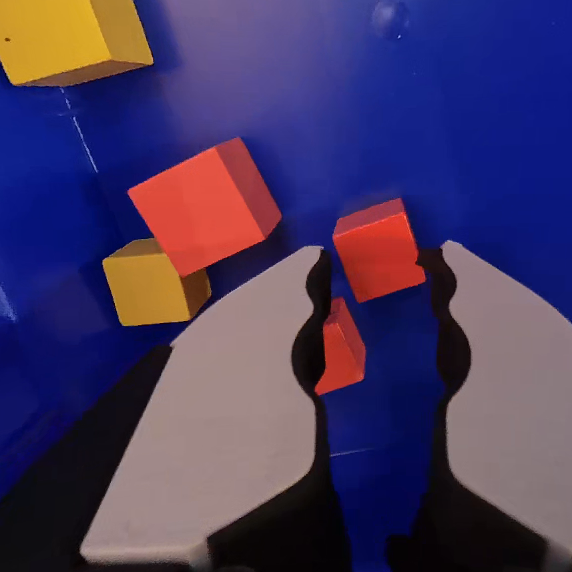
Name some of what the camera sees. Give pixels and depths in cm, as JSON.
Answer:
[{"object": "red cube", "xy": [372, 255], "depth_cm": 14.3}, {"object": "yellow cube", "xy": [149, 286], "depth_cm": 15.5}]

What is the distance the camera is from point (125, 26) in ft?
0.46

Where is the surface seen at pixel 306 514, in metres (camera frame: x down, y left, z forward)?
(0.030, -0.003, 0.071)

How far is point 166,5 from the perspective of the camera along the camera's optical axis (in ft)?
0.49

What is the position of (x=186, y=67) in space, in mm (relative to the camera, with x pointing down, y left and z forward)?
(-59, 24, 154)

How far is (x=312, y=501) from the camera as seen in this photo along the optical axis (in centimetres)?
7.1

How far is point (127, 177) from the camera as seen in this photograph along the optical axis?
0.17 m

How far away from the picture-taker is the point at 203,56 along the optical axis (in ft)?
0.50

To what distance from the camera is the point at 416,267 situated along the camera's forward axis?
142 mm

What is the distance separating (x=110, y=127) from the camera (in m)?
0.16

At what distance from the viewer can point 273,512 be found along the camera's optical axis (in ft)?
0.22
